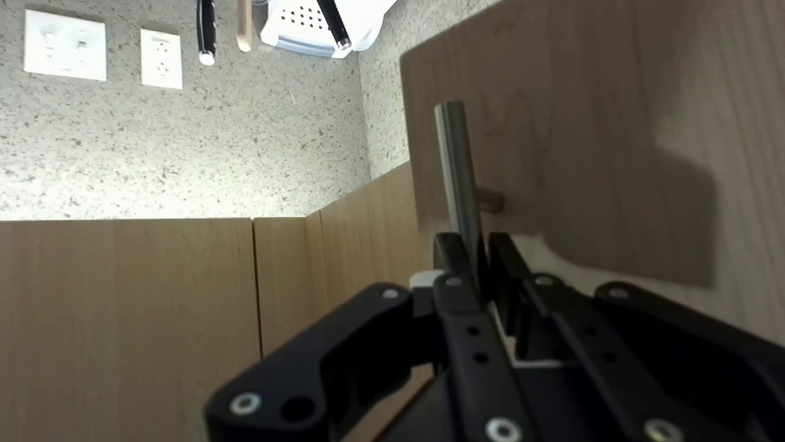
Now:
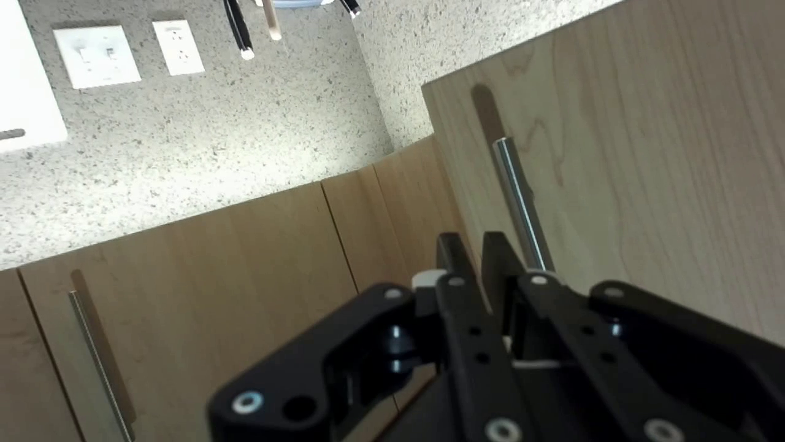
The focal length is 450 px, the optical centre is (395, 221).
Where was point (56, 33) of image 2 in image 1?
[28, 13]
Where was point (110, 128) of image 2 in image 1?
[49, 120]
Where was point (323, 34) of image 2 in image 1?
[326, 85]
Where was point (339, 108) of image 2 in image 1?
[324, 162]
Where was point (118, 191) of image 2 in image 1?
[30, 189]
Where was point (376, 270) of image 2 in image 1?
hidden
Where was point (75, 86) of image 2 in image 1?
[26, 68]
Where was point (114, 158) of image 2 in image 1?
[40, 153]
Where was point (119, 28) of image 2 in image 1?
[101, 26]
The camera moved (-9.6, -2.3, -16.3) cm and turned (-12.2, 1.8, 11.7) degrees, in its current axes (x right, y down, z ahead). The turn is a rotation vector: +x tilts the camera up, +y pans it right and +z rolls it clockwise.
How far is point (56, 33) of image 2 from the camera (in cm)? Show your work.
Match in image 1: (28, 13)
Lens distortion: small
With the camera's turn undone = (28, 13) rotated by (12.2, -1.8, -11.7) degrees = (-92, -28)
Shift in x = -92 - 56 = -148 px
Pixels from centre = -92 - 395 = -487 px
Depth = (focal length · move right - pixels from centre · move ahead) / shift = (450 · (-9.6) - (-487) · (-16.3)) / (-148) = (-4320 - 7938.1) / (-148) = -12258.1 / (-148) = 82.8 cm
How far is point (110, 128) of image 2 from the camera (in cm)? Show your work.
Match in image 1: (49, 120)
Lens distortion: small
With the camera's turn undone = (49, 120) rotated by (12.2, -1.8, -11.7) degrees = (-20, 92)
Shift in x = -20 - 110 = -130 px
Pixels from centre = -20 - 395 = -415 px
Depth = (focal length · move right - pixels from centre · move ahead) / shift = (450 · (-9.6) - (-415) · (-16.3)) / (-130) = (-4320 - 6764.5) / (-130) = -11084.5 / (-130) = 85.3 cm
